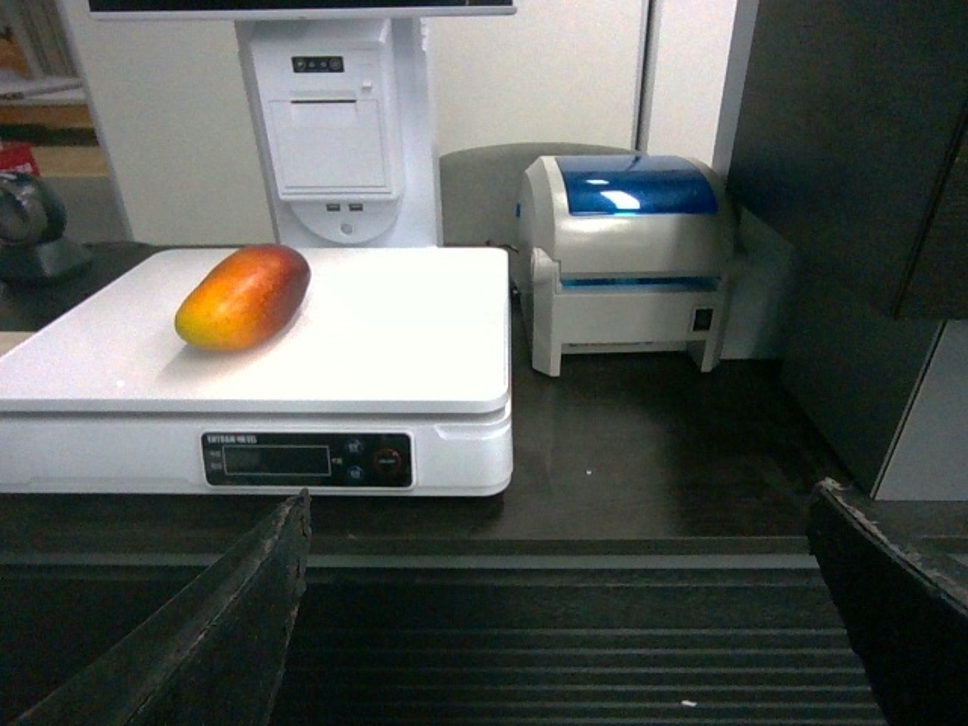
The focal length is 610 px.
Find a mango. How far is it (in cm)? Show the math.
Location: (250, 295)
Endpoints: (214, 268), (278, 332)
Size in the image = √((278 − 214)² + (332 − 268)²) = 91 px
Actual size ≈ 5.9 cm
Depth = focal length × actual size ÷ size in the image = 610 × 5.9 ÷ 91 = 39.5 cm
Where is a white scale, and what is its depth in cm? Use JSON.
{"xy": [156, 407], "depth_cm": 37.3}
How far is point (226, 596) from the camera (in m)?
0.076
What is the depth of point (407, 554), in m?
0.393
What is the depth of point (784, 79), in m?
0.404
